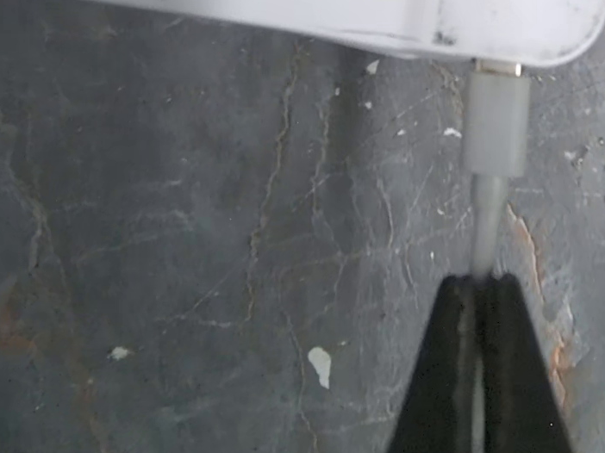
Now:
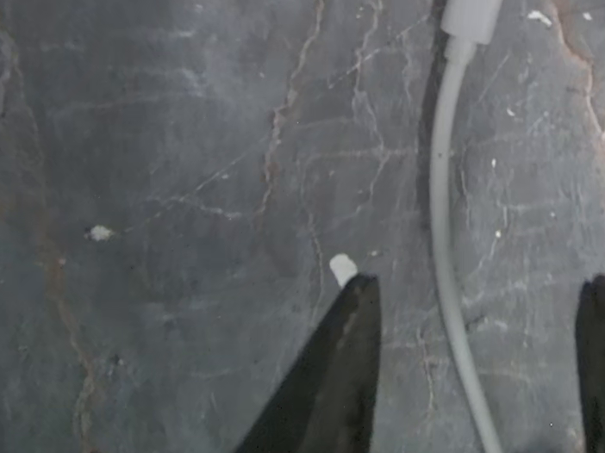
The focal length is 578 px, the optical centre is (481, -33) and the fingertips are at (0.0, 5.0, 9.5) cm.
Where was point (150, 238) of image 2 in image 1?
[159, 353]
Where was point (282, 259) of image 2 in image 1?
[268, 357]
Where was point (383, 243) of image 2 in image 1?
[350, 333]
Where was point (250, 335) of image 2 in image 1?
[248, 426]
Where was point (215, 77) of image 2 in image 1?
[201, 214]
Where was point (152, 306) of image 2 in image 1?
[166, 410]
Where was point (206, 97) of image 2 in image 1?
[195, 231]
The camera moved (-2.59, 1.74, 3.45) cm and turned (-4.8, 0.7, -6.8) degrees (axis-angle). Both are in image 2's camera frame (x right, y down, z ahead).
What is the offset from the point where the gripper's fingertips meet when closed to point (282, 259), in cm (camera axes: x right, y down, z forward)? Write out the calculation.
Match in image 1: (268, 357)
Lens distortion: small
With the camera's turn undone = (268, 357) rotated by (4.8, -0.7, 6.8) degrees = (231, 265)
Disparity in x = 231 − 282 = -51 px
Pixels from centre = 231 − 481 = -250 px
Depth = (focal length × move right − pixels from centre × move ahead) / disparity = (578 × (-2.59) − (-250) × 3.45) / (-51) = (-1497.02 − (-862.5)) / (-51) = -634.52 / (-51) = 12.4 cm
Right of the camera ≈ -4.3 cm
Down from the camera ≈ 5.9 cm
Offset = (right, down, depth) − fingertips = (-4.3, 5.9, 12.4) − (0.0, 5.0, 9.5) = (-4.3, 0.9, 2.9) cm
Between the fingers? no
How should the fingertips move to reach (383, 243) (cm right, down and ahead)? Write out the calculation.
Match in image 1: (350, 333)
Lens distortion: small
With the camera's turn undone = (350, 333) rotated by (4.8, -0.7, 6.8) degrees = (311, 252)
Disparity in x = 311 − 383 = -72 px
Pixels from centre = 311 − 481 = -170 px
Depth = (focal length × move right − pixels from centre × move ahead) / disparity = (578 × (-2.59) − (-170) × 3.45) / (-72) = (-1497.02 − (-586.5)) / (-72) = -910.52 / (-72) = 12.6 cm
Right of the camera ≈ -2.1 cm
Down from the camera ≈ 5.7 cm
Offset = (right, down, depth) − fingertips = (-2.1, 5.7, 12.6) − (0.0, 5.0, 9.5) = (-2.1, 0.7, 3.1) cm
Between the fingers? no
